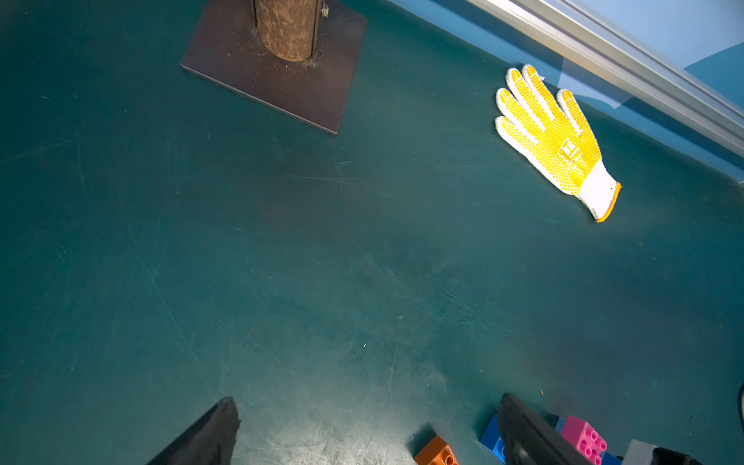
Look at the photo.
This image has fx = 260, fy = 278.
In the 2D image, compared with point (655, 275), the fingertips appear lower.
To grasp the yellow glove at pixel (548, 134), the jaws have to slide right.
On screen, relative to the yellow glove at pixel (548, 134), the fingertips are lower.
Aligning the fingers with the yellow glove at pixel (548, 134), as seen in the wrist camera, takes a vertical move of 5.4 cm up.
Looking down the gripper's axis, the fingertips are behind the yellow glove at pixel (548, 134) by 31.4 cm.
